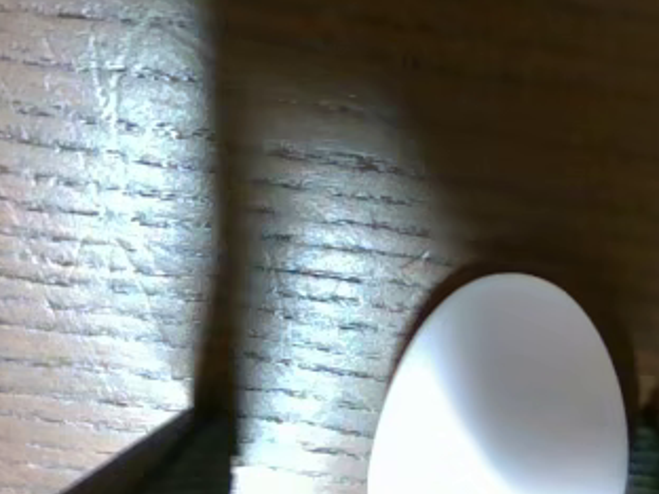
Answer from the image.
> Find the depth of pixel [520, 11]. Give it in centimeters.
6.4
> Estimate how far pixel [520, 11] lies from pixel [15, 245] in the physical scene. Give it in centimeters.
6.5
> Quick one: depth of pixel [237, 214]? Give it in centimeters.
8.1
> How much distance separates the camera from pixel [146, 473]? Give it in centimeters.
7.4
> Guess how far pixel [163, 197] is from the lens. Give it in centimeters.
8.1
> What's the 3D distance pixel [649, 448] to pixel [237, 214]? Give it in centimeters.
5.9
